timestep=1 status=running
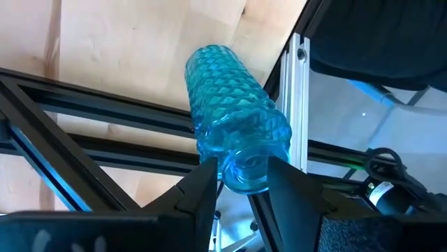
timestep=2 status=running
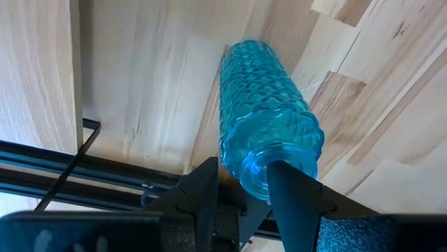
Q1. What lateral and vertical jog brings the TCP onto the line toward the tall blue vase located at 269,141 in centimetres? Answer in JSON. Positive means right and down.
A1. {"right_cm": 0.9, "down_cm": -1.7}

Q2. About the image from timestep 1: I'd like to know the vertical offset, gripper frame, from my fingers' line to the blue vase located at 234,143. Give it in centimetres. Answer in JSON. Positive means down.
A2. {"down_cm": -0.9}

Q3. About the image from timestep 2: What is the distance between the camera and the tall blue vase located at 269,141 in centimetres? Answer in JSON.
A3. {"result_cm": 9.7}

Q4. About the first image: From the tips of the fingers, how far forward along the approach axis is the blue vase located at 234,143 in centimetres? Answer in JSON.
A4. {"result_cm": 1.0}

